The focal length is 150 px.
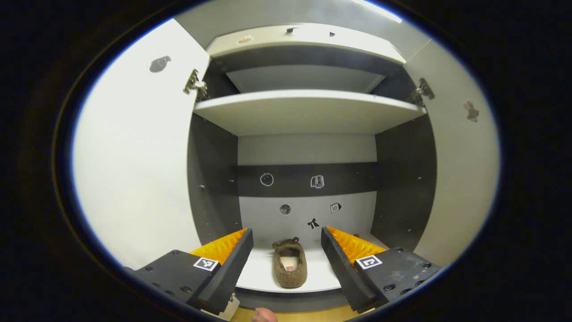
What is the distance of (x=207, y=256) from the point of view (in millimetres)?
75

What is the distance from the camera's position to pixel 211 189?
0.950 feet

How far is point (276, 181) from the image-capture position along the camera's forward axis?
44.5 cm

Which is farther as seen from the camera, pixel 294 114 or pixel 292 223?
pixel 292 223

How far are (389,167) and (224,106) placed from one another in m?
0.48

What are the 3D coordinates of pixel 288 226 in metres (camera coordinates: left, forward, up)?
(-0.010, 0.436, -0.243)

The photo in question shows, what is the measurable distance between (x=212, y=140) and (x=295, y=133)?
255mm

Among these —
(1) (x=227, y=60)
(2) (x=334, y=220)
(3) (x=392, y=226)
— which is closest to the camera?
(1) (x=227, y=60)

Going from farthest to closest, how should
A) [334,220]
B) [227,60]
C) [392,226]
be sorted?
[334,220]
[392,226]
[227,60]

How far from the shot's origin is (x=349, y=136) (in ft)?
1.47

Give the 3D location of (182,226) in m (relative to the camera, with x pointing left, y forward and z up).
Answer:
(0.165, 0.162, -0.116)

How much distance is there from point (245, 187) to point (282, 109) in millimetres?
303

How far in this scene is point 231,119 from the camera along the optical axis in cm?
31.1

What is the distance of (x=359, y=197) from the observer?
431 mm

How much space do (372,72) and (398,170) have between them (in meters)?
0.35

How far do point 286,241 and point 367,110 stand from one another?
47.6cm

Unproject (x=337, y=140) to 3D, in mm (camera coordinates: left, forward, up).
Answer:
(-172, 449, 84)

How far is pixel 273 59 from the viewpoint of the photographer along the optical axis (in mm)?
286

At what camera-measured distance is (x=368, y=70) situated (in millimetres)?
292

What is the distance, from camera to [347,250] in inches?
3.50

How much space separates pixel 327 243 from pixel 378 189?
0.41m

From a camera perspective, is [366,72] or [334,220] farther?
[334,220]

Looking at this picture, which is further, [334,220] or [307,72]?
[334,220]
